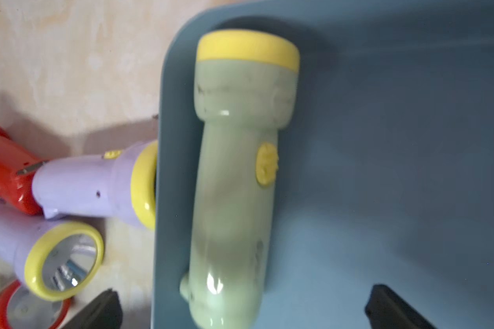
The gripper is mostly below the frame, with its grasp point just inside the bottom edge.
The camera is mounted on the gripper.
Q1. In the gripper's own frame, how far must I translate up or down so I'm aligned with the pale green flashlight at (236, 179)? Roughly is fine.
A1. 0.03 m up

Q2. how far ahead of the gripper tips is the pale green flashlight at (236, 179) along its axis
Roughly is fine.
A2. 0.03 m

